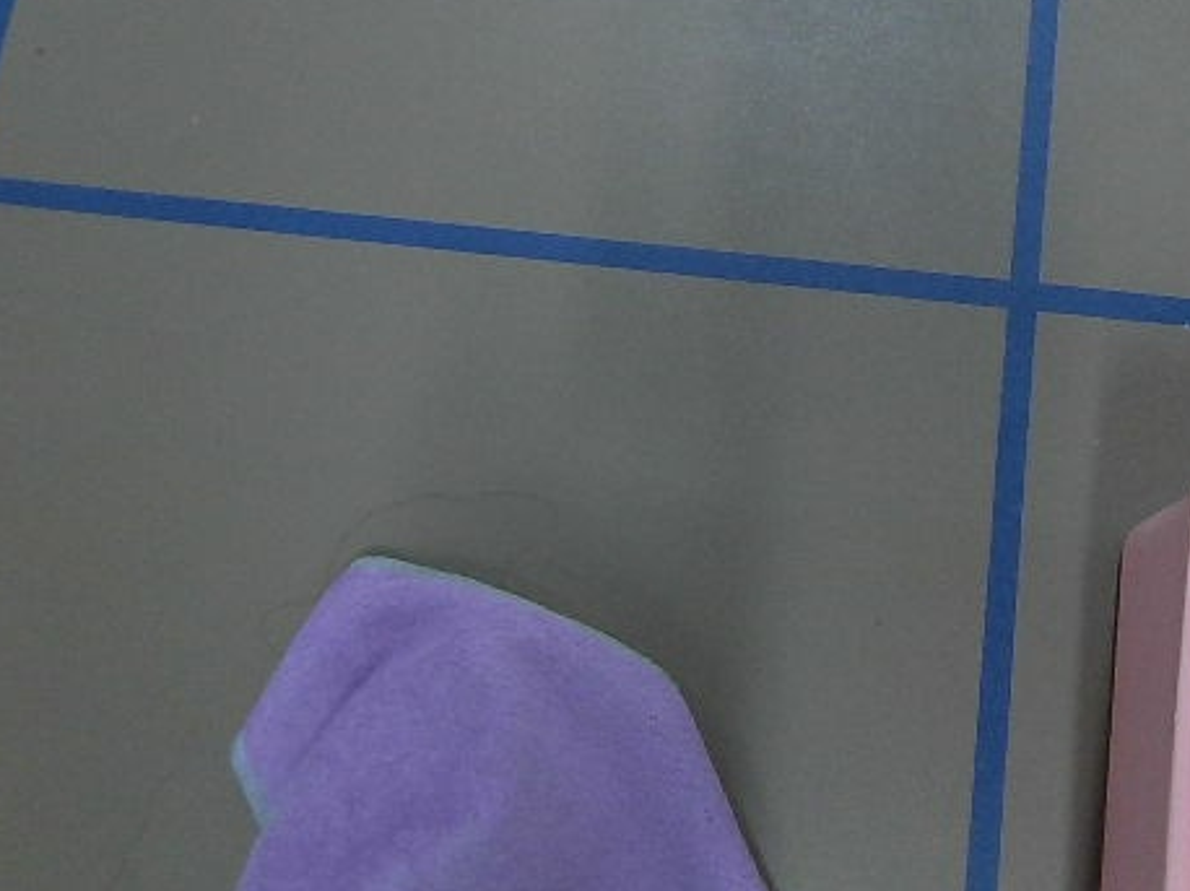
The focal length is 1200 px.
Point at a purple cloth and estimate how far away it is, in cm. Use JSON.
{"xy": [461, 767], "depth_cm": 35.0}
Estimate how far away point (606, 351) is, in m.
0.42
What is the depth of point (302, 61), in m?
0.45
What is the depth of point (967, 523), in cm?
40.4
